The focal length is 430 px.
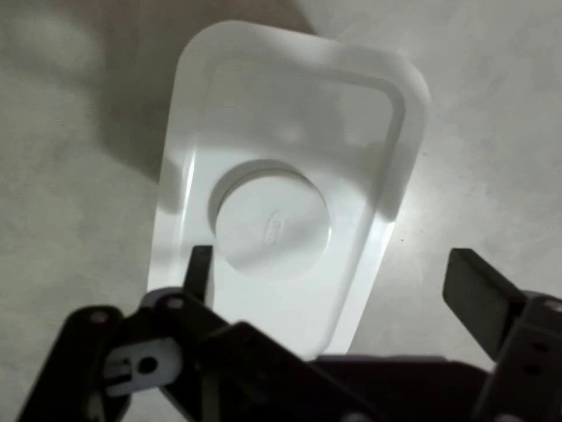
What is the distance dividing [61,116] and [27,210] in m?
0.09

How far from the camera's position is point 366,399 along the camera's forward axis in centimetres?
8.0

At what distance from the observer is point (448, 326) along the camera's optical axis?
0.41 meters

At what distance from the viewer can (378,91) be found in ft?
0.60

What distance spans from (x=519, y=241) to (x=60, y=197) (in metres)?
0.40

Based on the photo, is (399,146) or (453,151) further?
(453,151)

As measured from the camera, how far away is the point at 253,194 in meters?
0.18

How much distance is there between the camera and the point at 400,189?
19.6cm

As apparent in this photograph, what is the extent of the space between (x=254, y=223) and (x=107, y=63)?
21.4cm

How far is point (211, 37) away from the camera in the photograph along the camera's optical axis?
164mm

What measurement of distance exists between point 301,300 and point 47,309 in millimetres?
301

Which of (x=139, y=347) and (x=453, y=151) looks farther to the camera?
(x=453, y=151)

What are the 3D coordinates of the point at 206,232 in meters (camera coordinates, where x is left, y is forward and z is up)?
(0.034, 0.197, -0.010)

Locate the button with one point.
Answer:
[272, 225]

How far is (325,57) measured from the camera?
0.17 metres

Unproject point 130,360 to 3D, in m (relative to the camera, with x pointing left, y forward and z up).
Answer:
(0.039, 0.109, -0.039)

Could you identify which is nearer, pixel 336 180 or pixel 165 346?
pixel 165 346

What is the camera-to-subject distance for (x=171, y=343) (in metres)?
0.11
